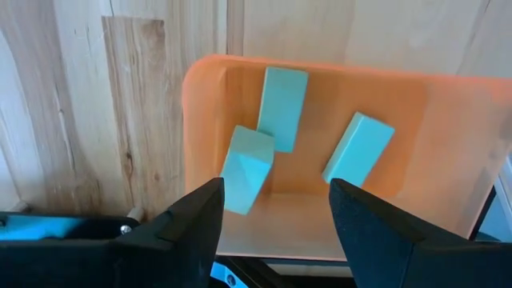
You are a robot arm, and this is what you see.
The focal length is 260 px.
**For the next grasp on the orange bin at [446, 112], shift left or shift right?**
Hmm, right.

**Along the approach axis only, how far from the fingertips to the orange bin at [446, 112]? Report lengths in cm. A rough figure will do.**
The orange bin at [446, 112]: 11 centimeters.

